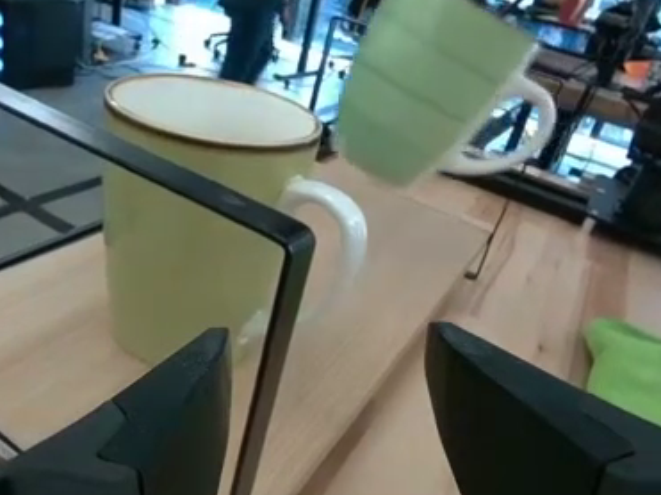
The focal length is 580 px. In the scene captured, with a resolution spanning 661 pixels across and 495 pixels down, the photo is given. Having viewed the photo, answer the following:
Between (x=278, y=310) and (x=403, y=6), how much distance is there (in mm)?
234

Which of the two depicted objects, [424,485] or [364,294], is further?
[364,294]

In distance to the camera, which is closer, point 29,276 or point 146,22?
point 29,276

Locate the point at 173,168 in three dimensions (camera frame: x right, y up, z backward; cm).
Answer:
(-3.8, 1.9, -13.8)

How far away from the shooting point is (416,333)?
35.5 cm

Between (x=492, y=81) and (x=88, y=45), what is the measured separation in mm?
3626

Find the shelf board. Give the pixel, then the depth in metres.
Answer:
(391, 308), 0.370 metres

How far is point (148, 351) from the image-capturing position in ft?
0.873

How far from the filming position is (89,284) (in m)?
0.309

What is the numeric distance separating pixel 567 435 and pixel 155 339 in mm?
224

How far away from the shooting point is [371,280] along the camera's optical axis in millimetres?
397

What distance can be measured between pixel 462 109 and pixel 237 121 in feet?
0.405

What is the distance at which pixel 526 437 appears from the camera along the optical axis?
0.244ft

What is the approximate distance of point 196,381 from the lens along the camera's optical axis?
0.260 ft

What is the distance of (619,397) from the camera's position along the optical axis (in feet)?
1.311

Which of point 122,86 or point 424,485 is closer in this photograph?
point 122,86

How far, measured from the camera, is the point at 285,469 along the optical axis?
0.781ft

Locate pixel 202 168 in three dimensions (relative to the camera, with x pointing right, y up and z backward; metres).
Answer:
(-0.049, 0.030, -0.215)

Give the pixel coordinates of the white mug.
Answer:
(196, 216)
